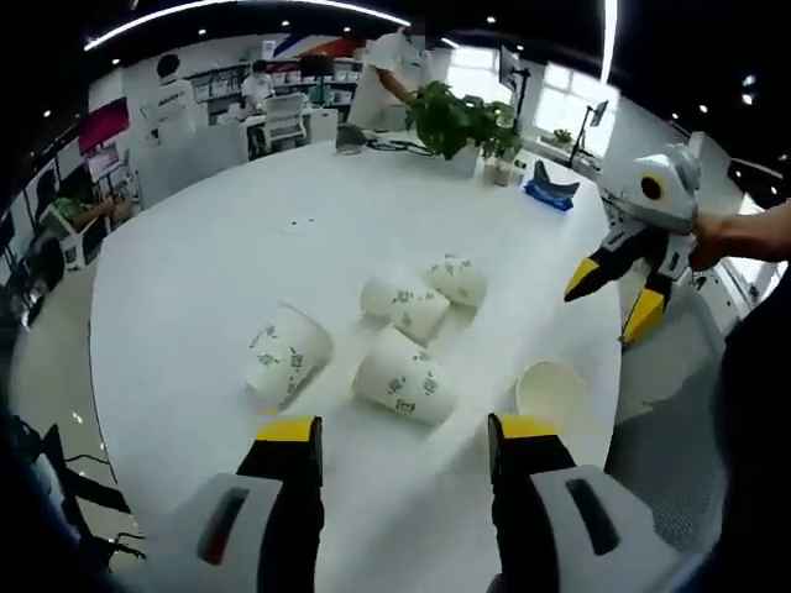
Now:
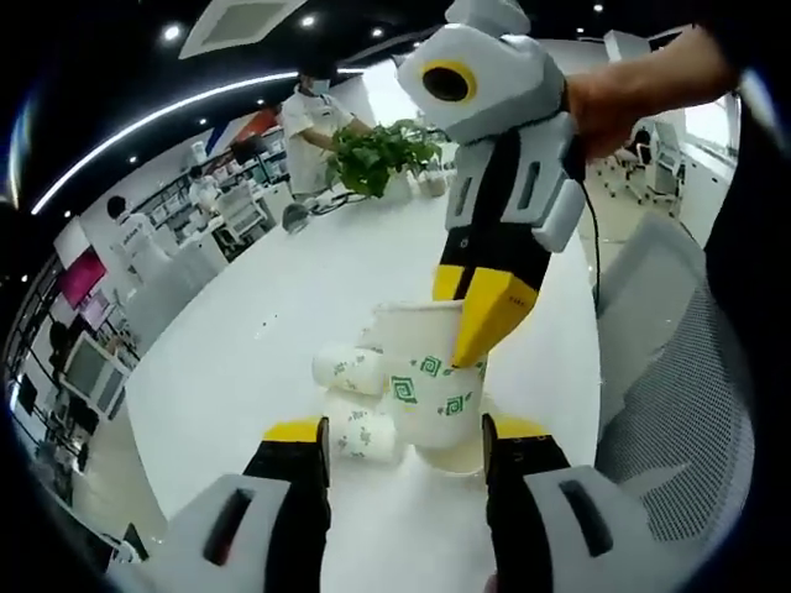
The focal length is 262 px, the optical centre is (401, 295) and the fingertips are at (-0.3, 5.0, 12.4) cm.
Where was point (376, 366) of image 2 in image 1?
[443, 310]
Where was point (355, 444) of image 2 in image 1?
[411, 390]
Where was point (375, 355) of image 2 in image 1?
[443, 299]
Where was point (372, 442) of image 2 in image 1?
[434, 394]
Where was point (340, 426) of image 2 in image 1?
[396, 364]
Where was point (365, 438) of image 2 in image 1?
[428, 387]
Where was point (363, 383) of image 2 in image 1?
[423, 322]
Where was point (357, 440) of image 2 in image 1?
[417, 387]
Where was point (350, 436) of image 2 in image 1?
[409, 379]
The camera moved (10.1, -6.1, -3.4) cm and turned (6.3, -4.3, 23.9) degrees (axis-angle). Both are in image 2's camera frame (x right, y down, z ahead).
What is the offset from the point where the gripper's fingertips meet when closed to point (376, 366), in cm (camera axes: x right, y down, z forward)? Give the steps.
In image 1: (443, 310)
Lens distortion: small
Corrected for the turn = (443, 310) rotated by (-6.3, 4.3, -23.9) degrees = (472, 316)
Parallax in x = 472 - 376 = 96 px
Pixels from centre = 472 - 401 = 71 px
Depth = (focal length * move right - pixels from centre * move ahead) / parallax = (262 * 10.1 - 71 * (-3.4)) / 96 = (2646.2 - (-241.4)) / 96 = 2887.6 / 96 = 30.1 cm
Right of the camera: about -3.0 cm
Down from the camera: about 8.3 cm
From the fingertips = (right, down, depth) - fingertips = (-3.0, 8.3, 30.1) - (-0.3, 5.0, 12.4) = (-2.7, 3.3, 17.7) cm
If I closed now, would that point be between the fingertips? no
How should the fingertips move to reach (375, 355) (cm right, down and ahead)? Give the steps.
In image 1: (443, 299)
Lens distortion: small
Corrected for the turn = (443, 299) rotated by (-6.3, 4.3, -23.9) degrees = (467, 306)
Parallax in x = 467 - 375 = 92 px
Pixels from centre = 467 - 401 = 66 px
Depth = (focal length * move right - pixels from centre * move ahead) / parallax = (262 * 10.1 - 66 * (-3.4)) / 92 = (2646.2 - (-224.4)) / 92 = 2870.6 / 92 = 31.2 cm
Right of the camera = (x - centre x) * depth / focal length = (375 - 401) * 31.2 / 262 = -3.1 cm
Down from the camera = (y - centre y) * depth / focal length = (355 - 295) * 31.2 / 262 = 7.1 cm
From the fingertips = (right, down, depth) - fingertips = (-3.1, 7.1, 31.2) - (-0.3, 5.0, 12.4) = (-2.8, 2.1, 18.8) cm
If I closed now, would that point be between the fingertips? no
